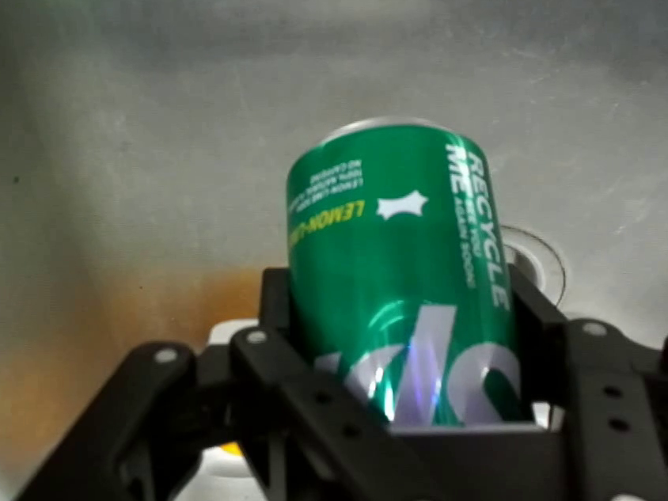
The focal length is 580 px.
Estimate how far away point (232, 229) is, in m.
0.263
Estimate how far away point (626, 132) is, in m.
0.233
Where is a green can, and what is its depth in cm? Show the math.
Pixel: (389, 258)
Edges: (292, 287), (506, 263)
Apparent size = √((506 - 292)² + (287 - 263)²) = 215 px
Physical size ≈ 5.2 cm
Distance from the camera = focal length · physical size / apparent size = 580 · 5.2 / 215 = 14.0 cm
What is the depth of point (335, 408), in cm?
9.2
